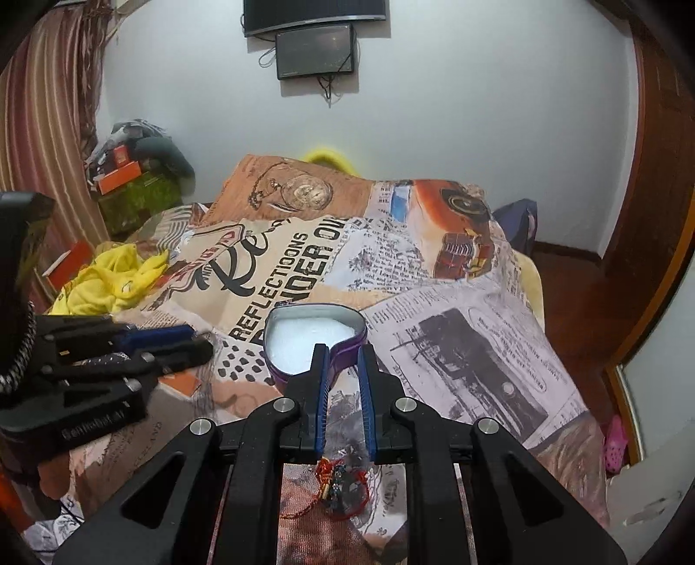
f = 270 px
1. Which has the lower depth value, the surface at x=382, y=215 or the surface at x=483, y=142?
Closer: the surface at x=382, y=215
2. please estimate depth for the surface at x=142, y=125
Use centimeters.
I'd estimate 111.2 centimeters.
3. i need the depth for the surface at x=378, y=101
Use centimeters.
Maybe 110.8 centimeters.
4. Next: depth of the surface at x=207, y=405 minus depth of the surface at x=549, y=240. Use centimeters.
Roughly -119.0 centimeters.
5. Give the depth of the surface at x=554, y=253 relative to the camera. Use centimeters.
Approximately 144.1 centimeters.
